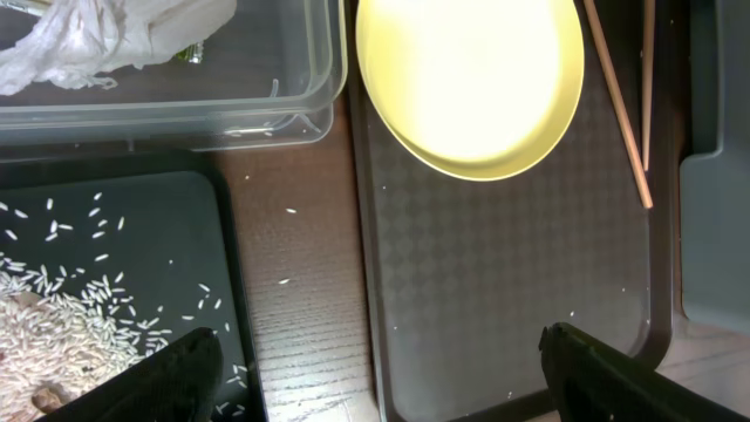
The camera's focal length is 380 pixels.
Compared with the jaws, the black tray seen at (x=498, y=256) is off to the right.
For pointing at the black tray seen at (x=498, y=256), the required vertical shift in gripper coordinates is down.
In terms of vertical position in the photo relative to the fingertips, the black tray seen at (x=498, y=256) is further up.
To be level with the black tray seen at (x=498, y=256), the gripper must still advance 19 cm.
